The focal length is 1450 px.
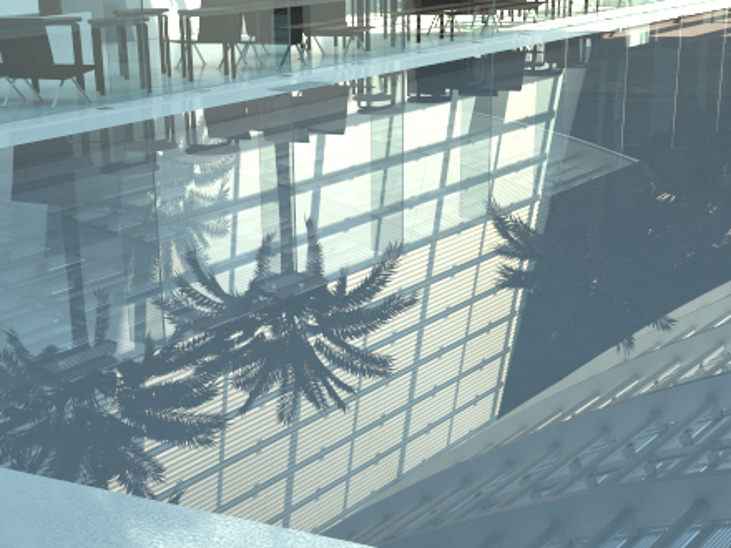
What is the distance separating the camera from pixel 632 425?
5193mm

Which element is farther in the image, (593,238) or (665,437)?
(593,238)

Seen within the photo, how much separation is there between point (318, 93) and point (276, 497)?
12.3 m

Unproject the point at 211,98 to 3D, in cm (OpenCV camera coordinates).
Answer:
(-166, -183, 1628)

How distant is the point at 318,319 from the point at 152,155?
19.1 ft

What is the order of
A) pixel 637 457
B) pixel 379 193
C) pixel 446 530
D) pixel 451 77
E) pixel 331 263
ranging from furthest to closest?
pixel 451 77 > pixel 379 193 > pixel 331 263 > pixel 637 457 > pixel 446 530

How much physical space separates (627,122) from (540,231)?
5.03 meters

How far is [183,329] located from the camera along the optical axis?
6.66m

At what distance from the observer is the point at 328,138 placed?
1296 cm

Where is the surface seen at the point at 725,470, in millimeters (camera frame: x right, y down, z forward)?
(1161, 633, 4729)

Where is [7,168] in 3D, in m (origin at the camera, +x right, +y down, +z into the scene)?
(-2.84, -0.82, 11.78)

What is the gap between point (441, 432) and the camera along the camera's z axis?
5154mm

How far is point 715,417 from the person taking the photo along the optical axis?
17.3 ft

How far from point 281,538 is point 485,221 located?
506 centimetres

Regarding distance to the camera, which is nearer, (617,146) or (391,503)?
(391,503)

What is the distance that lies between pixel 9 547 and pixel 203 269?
12.9 ft

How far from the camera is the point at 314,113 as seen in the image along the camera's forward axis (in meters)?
14.8

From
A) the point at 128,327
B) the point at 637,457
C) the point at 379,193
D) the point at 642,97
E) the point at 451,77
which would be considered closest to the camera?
the point at 637,457

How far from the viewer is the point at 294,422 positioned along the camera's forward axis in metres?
5.30

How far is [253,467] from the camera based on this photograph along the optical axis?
4827 mm

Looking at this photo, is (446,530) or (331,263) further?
(331,263)

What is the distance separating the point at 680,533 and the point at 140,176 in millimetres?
7564

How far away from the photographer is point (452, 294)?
7214mm
